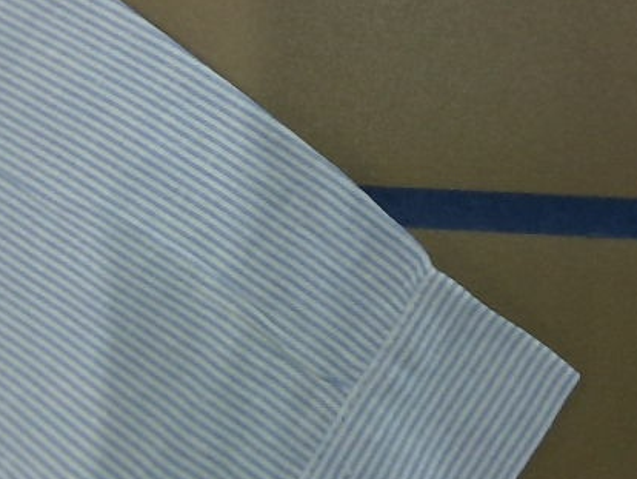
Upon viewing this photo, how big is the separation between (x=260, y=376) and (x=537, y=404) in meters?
0.066

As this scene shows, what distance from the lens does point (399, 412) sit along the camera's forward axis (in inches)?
6.55

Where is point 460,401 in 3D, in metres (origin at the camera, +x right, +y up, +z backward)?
(0.034, -0.038, -0.167)

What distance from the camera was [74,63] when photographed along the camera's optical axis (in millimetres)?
184

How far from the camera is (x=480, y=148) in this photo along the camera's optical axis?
0.579 ft

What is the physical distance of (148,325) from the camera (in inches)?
6.83

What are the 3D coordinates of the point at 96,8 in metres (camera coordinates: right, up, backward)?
(-0.058, 0.060, -0.186)

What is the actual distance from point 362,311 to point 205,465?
5.2 cm

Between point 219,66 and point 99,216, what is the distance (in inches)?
1.91

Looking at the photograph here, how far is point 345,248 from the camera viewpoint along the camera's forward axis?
17.1cm

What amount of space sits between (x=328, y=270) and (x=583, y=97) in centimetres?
7.7

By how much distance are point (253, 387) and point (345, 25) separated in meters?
0.093

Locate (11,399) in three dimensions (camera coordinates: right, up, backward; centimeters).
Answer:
(-7.4, -3.9, -17.5)

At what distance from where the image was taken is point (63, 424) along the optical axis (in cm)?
17.2

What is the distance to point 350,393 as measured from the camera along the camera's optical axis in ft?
0.550

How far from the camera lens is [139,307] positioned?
174mm

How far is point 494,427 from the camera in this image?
0.549ft

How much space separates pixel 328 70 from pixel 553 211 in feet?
0.218
